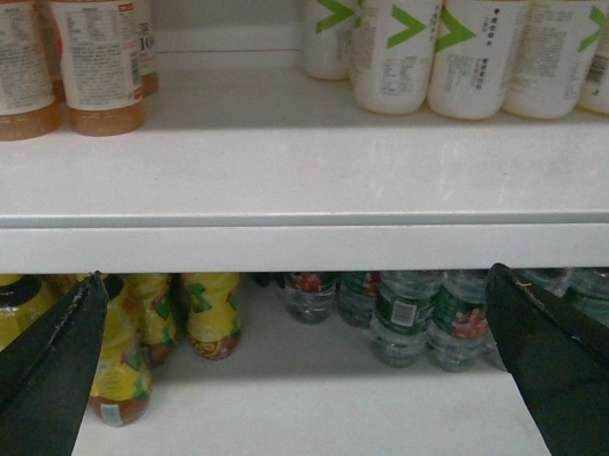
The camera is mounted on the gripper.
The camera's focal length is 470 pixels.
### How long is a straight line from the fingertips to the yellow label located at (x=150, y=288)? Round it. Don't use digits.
Forty-one centimetres.

